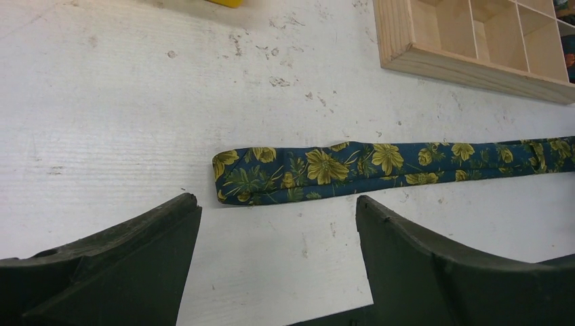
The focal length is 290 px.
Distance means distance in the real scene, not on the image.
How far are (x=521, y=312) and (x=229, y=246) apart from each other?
0.222 meters

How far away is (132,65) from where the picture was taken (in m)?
0.239

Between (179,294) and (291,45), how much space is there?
0.262 metres

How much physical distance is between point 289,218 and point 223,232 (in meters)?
0.063

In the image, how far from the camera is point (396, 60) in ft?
1.105

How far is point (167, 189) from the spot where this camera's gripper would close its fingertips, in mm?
123

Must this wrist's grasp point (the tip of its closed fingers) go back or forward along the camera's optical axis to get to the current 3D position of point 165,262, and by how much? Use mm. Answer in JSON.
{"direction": "back", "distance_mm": 41}

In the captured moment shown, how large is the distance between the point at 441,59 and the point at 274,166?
24.3 centimetres

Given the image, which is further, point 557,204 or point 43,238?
point 557,204

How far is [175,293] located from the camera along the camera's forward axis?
0.118 m

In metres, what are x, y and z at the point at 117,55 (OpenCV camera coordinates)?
(-0.136, -0.090, 0.235)

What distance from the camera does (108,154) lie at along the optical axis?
0.221 m

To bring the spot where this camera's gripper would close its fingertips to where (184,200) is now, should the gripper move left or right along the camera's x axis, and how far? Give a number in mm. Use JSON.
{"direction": "left", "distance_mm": 40}

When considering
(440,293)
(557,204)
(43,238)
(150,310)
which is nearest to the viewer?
(440,293)

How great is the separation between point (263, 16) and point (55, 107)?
20.1 cm

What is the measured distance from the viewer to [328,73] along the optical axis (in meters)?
0.320

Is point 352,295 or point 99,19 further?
point 352,295

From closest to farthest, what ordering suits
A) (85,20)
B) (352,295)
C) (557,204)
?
(85,20)
(352,295)
(557,204)

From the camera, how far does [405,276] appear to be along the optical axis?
0.086m

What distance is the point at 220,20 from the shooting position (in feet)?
0.910

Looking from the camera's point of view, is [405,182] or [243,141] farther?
[405,182]

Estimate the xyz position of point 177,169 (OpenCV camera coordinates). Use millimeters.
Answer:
(-89, 2, 240)

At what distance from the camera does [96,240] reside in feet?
0.281

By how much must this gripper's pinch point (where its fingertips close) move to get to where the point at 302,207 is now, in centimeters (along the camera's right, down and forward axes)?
(2.1, 2.2, 13.2)

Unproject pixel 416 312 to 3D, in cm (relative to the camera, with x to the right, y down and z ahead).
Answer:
(3.5, 3.9, 7.8)

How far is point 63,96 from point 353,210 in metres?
0.270

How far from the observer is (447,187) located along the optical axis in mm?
368
